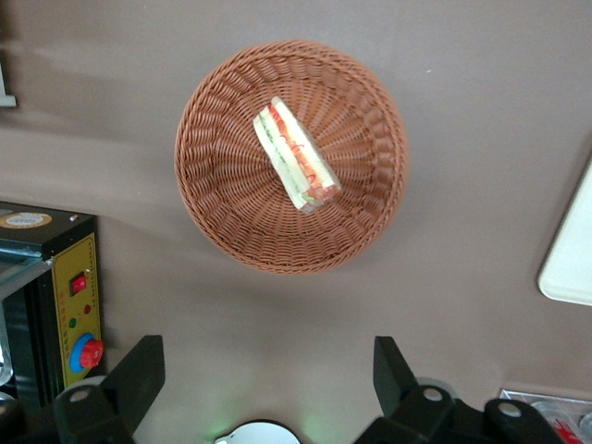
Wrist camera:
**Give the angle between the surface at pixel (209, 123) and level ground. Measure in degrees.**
60 deg

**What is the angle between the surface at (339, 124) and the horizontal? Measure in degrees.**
8 deg

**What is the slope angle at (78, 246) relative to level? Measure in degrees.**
88 deg

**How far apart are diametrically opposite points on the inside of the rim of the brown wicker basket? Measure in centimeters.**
27.4 centimeters

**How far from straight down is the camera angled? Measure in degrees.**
19 deg

